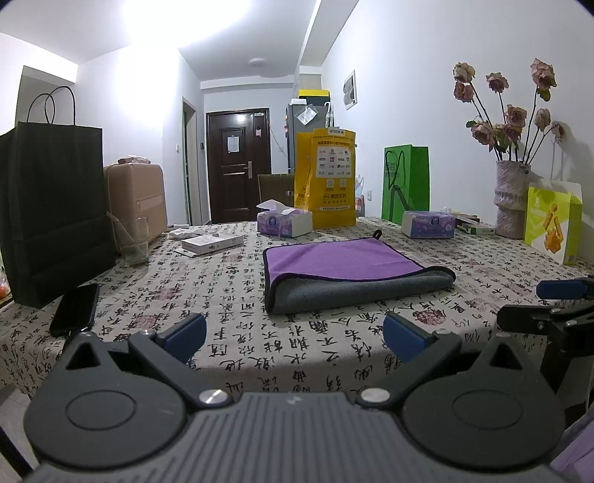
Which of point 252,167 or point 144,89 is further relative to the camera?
point 252,167

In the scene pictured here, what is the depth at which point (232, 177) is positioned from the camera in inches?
191.09

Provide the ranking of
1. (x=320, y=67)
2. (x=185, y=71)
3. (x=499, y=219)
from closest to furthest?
(x=499, y=219) → (x=185, y=71) → (x=320, y=67)

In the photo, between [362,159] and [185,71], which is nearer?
[362,159]

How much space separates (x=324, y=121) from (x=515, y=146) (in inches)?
115.06

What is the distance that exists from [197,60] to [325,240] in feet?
13.187

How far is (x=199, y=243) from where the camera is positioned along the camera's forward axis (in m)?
0.628

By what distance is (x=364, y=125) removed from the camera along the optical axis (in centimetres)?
221.0

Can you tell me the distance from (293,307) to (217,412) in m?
0.297

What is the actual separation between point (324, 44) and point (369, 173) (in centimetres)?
198.9

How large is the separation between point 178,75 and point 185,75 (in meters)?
0.319

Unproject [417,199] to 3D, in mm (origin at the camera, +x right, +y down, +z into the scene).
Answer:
(395, -156, 835)

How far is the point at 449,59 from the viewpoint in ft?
3.069

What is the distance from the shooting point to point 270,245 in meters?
0.688

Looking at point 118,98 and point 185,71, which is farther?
point 185,71

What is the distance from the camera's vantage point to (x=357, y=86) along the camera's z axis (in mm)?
2197

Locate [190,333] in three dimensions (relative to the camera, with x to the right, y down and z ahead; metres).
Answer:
(-0.049, 0.040, 0.118)

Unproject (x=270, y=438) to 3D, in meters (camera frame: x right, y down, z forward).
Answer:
(-0.005, 0.038, 0.045)

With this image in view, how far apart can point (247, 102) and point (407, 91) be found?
389.6 centimetres

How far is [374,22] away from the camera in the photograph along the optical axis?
154.7cm

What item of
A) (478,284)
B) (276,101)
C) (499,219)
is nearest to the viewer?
(478,284)

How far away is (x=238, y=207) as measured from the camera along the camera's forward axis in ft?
16.322

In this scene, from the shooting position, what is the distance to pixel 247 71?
3931mm
